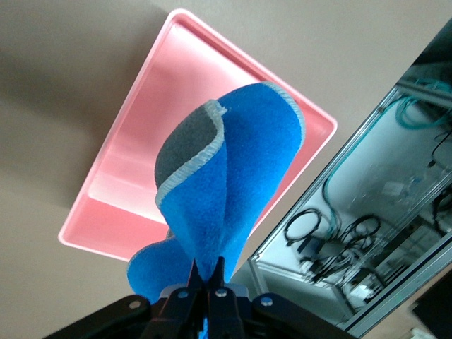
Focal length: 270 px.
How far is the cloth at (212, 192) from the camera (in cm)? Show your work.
Physical size ≈ 6.6 cm
Endpoints: (156, 162), (258, 217)
Size in pixels = √((258 - 156)² + (217 - 162)²) = 116 px
Depth = focal length · physical size / size in pixels = 270 · 6.6 / 116 = 15.4 cm
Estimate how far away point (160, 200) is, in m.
0.137
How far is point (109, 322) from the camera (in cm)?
9.7
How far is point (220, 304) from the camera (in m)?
0.108
